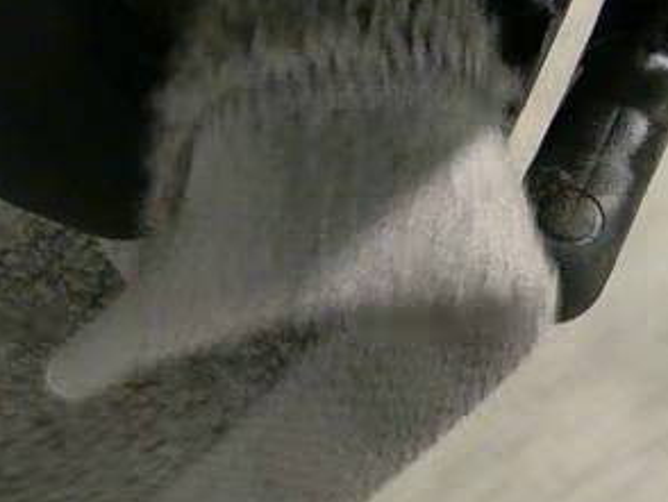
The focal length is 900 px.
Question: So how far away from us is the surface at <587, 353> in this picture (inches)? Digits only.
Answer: 22.7

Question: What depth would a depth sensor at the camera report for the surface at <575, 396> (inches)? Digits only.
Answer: 22.6

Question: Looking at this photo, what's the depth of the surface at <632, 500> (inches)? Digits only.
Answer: 22.6

